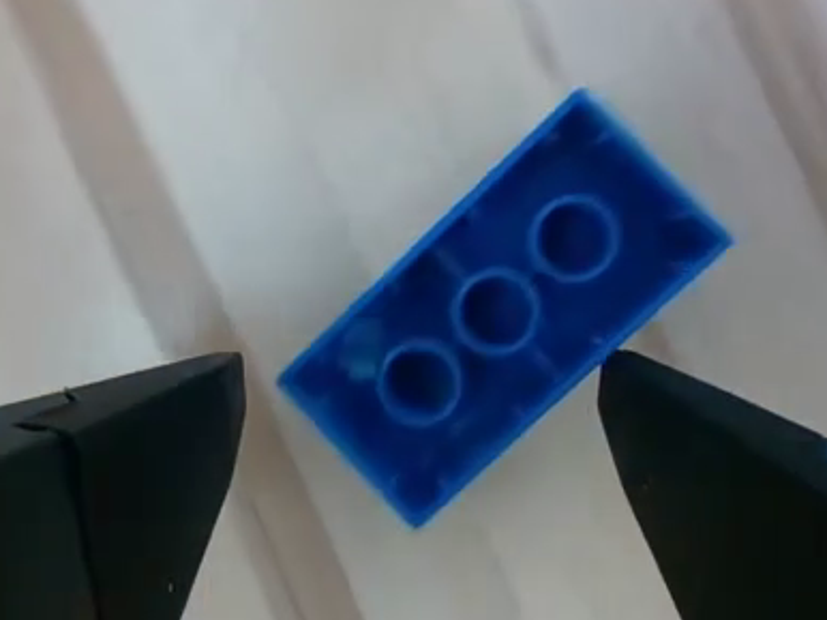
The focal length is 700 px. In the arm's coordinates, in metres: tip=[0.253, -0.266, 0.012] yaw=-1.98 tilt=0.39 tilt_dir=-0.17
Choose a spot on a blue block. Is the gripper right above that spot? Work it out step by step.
Blue block: at (506, 307)
Going straight down, the gripper lands at: (420, 384)
Gap right in the picture ~ 0.014 m
Gap up in the picture ~ 0.011 m
Picture right, in the arm's axes = (cos(yaw), sin(yaw)) = (cos(-1.98), sin(-1.98)) = (-0.398, -0.917)
Picture up, in the arm's axes = (-sin(yaw), cos(yaw)) = (0.917, -0.398)
Move = gap right * picture right + gap up * picture up = 0.014 * (-0.398, -0.917) + 0.011 * (0.917, -0.398) = (0.005, -0.017) m
Goal = tip + move = (0.253, -0.266) + (0.005, -0.017) = (0.258, -0.283) m
Distance to move = sqrt(0.005**2 + (-0.017)**2) = 0.018 m
Lined up (within 0.02 m)? 0.018 < 0.02, so yes
